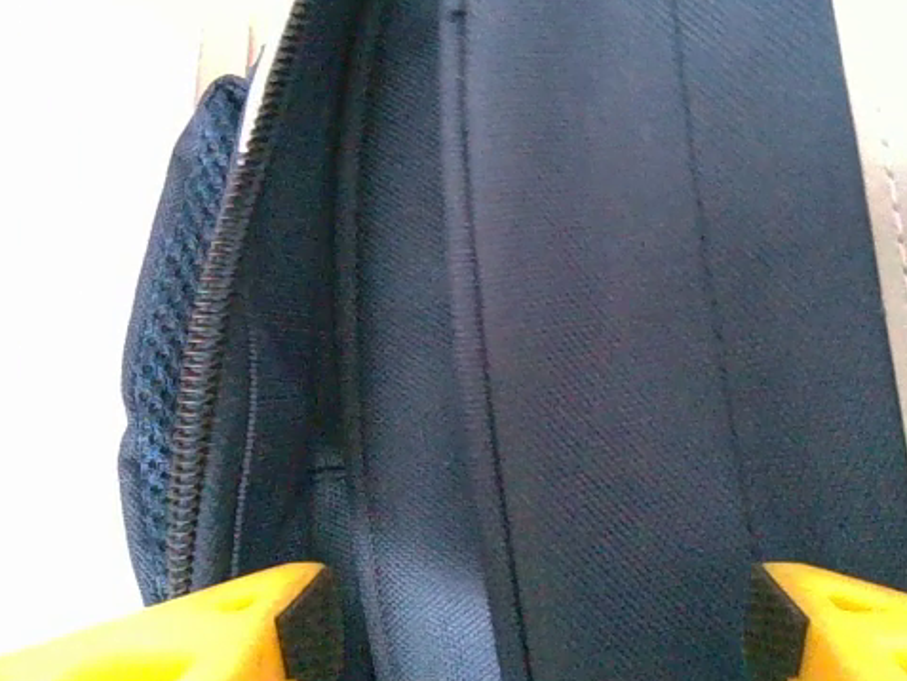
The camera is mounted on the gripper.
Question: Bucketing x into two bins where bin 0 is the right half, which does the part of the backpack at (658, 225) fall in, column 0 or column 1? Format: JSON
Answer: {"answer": "column 0"}

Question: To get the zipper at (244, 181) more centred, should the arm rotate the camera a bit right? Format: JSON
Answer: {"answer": "no"}

